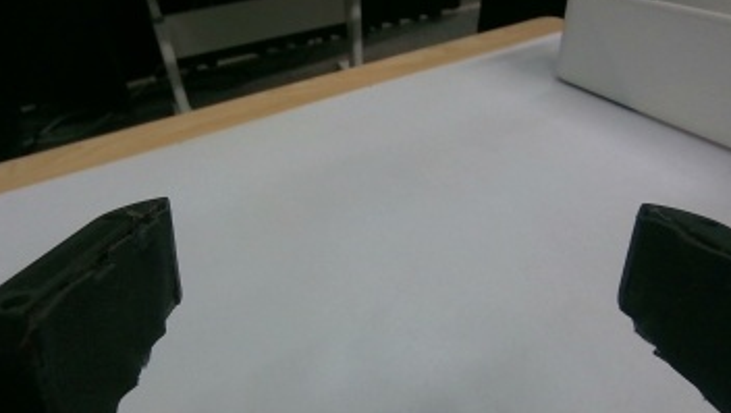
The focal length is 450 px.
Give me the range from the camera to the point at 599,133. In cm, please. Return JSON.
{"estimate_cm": 38.4}

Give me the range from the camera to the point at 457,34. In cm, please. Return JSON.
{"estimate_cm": 240.1}

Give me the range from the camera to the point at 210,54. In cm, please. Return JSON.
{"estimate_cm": 203.0}

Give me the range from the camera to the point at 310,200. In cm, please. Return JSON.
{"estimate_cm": 32.1}

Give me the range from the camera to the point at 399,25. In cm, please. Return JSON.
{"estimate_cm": 250.7}

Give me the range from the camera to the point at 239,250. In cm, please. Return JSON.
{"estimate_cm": 28.3}

